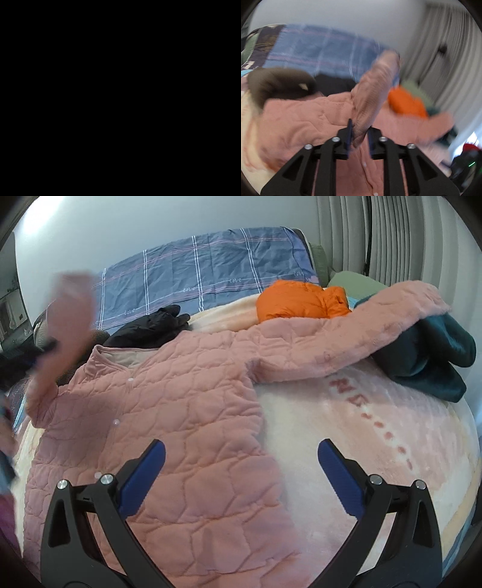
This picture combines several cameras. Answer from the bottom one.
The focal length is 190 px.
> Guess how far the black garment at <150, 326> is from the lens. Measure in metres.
Depth: 0.377 metres.
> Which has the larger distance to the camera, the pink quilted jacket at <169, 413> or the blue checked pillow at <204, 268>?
The blue checked pillow is more distant.
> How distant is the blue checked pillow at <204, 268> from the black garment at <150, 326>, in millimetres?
About 687 millimetres.
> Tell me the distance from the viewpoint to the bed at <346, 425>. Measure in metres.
Estimated at 0.192 metres.
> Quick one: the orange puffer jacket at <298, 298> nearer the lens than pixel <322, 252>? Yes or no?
Yes
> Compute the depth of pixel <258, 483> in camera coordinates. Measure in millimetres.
143 millimetres, roughly.
